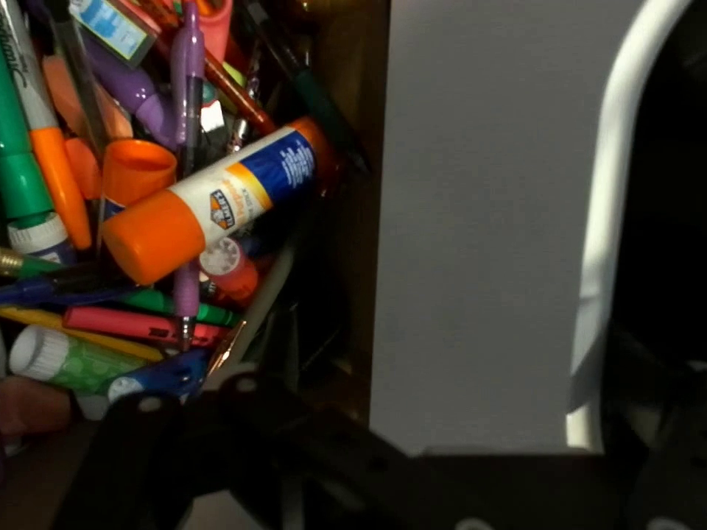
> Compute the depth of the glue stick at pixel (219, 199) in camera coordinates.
20.2 centimetres
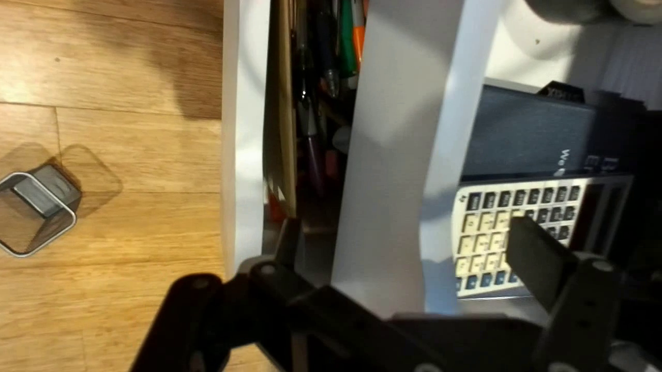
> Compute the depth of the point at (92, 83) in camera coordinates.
56.4 centimetres
